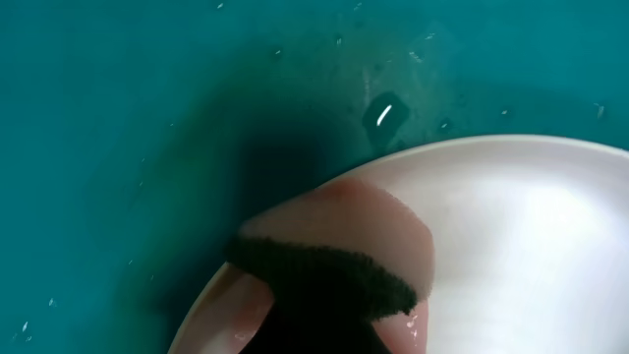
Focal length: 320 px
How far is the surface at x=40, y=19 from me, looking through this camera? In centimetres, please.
around 9 centimetres

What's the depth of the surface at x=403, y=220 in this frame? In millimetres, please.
around 92 millimetres

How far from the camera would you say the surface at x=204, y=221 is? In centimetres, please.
around 10 centimetres

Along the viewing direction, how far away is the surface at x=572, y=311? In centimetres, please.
around 10 centimetres

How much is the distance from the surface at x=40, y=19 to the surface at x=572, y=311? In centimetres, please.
around 18 centimetres

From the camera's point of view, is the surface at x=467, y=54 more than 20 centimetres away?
no

